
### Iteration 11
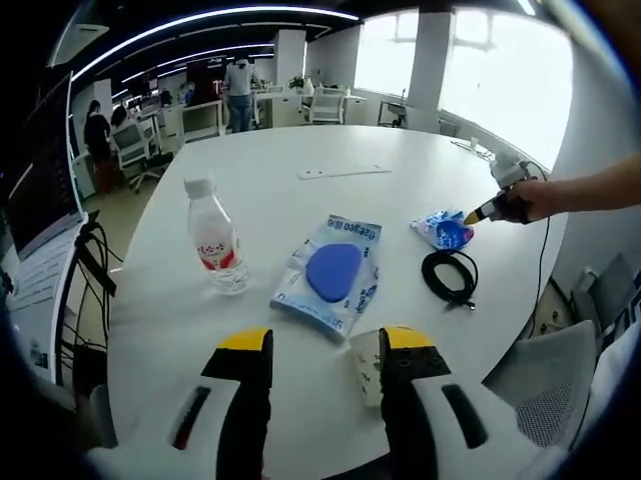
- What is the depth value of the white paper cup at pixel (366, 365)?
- 17.6 cm
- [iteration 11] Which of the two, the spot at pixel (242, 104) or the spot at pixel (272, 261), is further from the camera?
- the spot at pixel (242, 104)
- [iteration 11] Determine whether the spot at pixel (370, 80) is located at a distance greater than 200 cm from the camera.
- yes

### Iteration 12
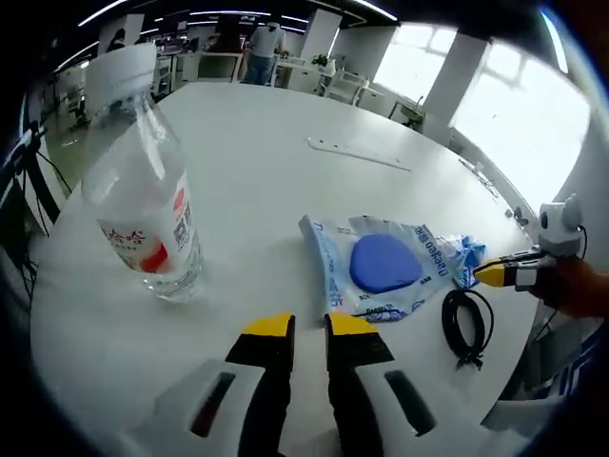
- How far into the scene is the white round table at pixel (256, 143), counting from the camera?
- 33.7 cm
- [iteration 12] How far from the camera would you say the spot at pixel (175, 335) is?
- 11.7 cm
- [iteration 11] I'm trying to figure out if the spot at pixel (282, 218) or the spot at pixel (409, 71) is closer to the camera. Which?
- the spot at pixel (282, 218)

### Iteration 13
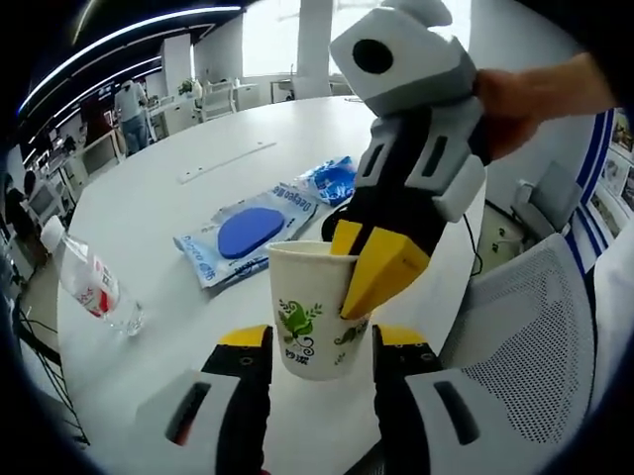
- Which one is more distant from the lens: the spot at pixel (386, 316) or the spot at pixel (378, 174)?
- the spot at pixel (386, 316)
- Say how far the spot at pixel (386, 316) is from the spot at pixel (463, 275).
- 14.7 cm
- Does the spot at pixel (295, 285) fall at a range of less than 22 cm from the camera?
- yes

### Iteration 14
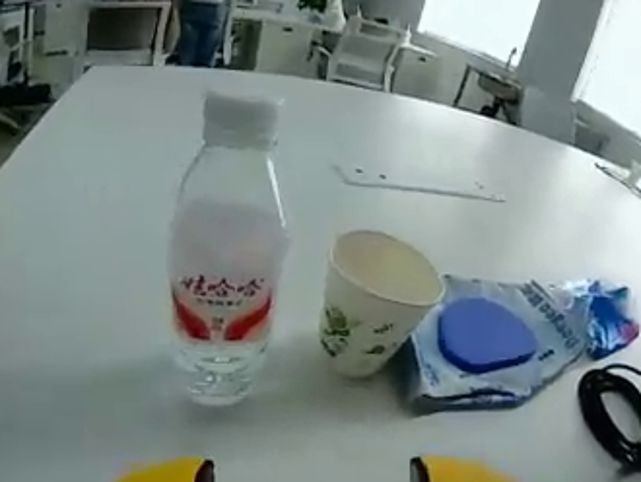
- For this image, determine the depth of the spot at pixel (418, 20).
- 429.8 cm
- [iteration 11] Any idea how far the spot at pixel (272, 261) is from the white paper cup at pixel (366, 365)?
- 21.3 cm
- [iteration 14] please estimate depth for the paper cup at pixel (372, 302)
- 22.1 cm
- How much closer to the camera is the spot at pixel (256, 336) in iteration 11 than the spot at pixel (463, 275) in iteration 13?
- 16.5 cm
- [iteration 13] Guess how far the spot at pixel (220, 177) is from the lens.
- 41.3 cm
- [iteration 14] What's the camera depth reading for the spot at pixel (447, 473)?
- 9.1 cm
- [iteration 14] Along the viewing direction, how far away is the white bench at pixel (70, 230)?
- 32.6 cm
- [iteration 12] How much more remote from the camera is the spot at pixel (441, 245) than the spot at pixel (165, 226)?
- 18.1 cm
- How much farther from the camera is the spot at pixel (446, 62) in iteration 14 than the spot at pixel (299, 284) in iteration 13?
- 356.4 cm
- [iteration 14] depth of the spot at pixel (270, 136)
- 15.4 cm
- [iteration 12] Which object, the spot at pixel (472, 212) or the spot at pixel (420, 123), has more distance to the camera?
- the spot at pixel (420, 123)
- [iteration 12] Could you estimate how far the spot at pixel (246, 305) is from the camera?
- 15.7 cm
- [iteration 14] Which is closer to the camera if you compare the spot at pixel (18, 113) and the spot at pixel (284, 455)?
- the spot at pixel (284, 455)
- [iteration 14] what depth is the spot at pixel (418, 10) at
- 428.3 cm
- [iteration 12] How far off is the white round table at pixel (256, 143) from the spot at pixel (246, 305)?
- 28.8 cm
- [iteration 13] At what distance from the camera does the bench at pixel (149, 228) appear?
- 29.3 cm
